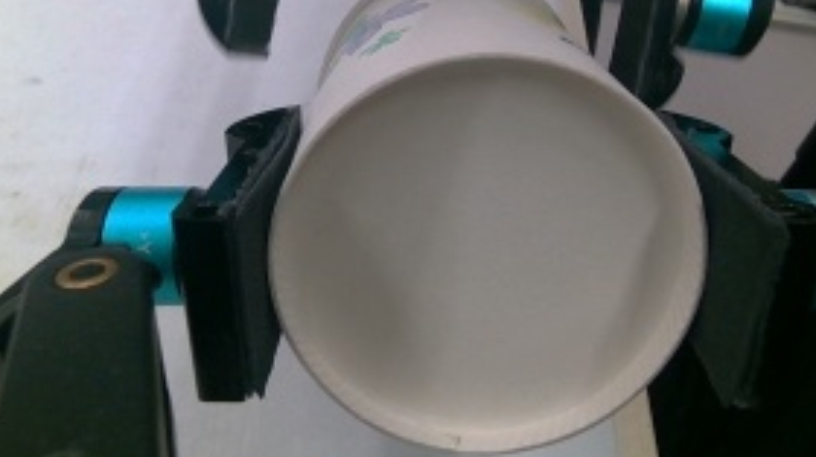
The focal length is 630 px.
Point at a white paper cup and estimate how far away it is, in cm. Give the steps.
Pixel: (488, 231)
Opposite edges: (313, 374), (616, 84)
Size in the image = sqrt((616 - 313)^2 + (374 - 84)^2) = 419 px
Physical size: about 5.2 cm
Depth = focal length * physical size / size in the image = 630 * 5.2 / 419 = 7.8 cm
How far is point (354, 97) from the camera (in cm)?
7.5
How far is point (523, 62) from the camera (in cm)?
7.3
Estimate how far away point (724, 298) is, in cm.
7.9
